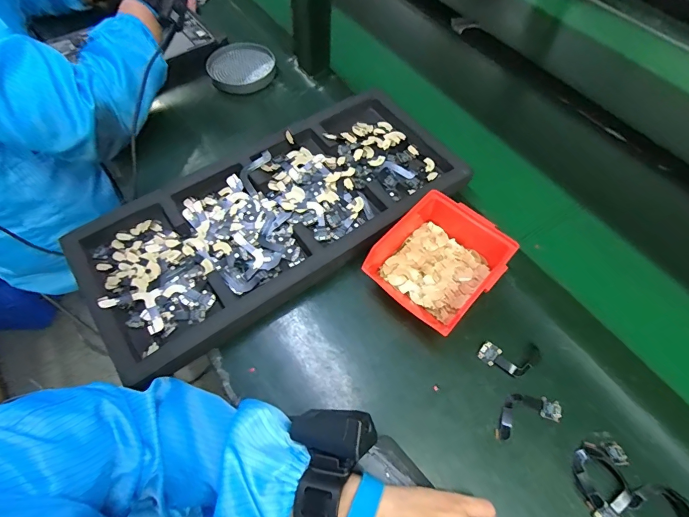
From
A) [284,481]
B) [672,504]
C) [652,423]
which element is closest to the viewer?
[284,481]

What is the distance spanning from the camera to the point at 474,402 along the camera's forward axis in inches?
16.14

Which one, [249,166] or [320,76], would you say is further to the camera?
[320,76]

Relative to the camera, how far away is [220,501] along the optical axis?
298 millimetres

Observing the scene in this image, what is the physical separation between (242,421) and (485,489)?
235mm

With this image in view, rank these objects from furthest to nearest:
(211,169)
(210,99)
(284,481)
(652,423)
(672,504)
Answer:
(210,99) > (211,169) > (652,423) > (672,504) > (284,481)

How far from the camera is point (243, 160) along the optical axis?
53.5 centimetres

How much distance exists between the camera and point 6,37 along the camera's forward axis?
1.480 feet

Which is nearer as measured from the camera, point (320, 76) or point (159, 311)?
point (159, 311)

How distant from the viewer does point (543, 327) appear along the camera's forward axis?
1.483 feet

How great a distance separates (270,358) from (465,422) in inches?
8.52

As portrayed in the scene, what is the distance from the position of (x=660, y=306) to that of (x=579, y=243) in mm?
118

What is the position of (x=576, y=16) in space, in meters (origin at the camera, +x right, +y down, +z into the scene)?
(0.559, -0.582, 0.936)

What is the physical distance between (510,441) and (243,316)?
303mm

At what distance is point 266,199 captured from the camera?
51.9 cm

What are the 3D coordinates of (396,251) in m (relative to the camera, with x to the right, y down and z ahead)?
(0.065, -0.009, 0.484)

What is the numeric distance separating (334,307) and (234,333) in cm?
11.8

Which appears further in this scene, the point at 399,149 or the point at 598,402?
the point at 399,149

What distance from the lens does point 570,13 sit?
938mm

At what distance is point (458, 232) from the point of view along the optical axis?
1.627 ft

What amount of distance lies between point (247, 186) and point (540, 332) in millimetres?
409

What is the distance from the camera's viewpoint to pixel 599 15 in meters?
0.92

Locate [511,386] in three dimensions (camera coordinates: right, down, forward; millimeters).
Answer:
(179, 137, 417)
